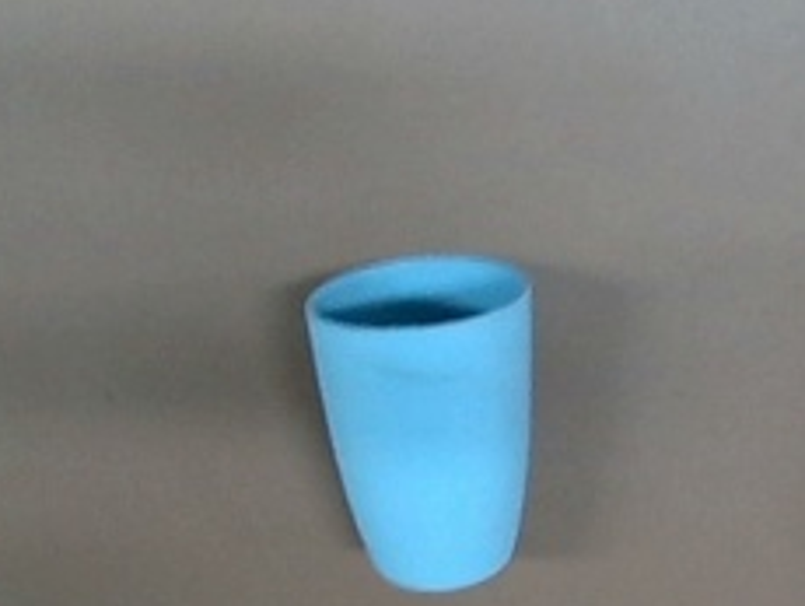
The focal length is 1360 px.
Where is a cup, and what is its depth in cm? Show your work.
Pixel: (425, 422)
Edges: (420, 257), (420, 590)
Apparent span = 590 − 257 = 333 px
Physical span ≈ 12.0 cm
Distance from the camera = focal length × physical span ÷ apparent span = 1360 × 12.0 ÷ 333 = 49.0 cm
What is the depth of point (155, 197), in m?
0.487
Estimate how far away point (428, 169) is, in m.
0.483
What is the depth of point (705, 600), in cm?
53.7
